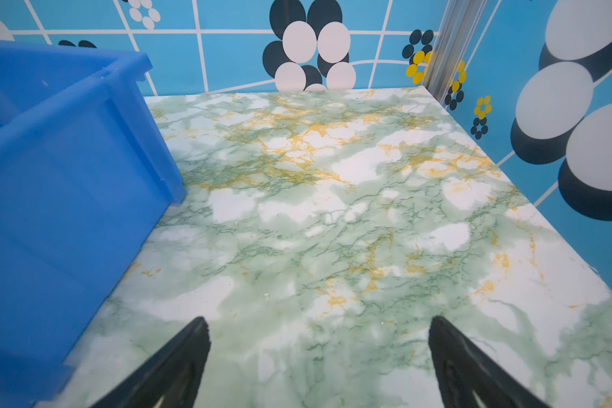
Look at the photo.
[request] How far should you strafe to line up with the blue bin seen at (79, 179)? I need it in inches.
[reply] 5.5 in to the left
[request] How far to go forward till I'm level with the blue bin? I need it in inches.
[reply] 2.5 in
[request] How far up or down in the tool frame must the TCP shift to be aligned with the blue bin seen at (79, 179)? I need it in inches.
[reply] 1.5 in up
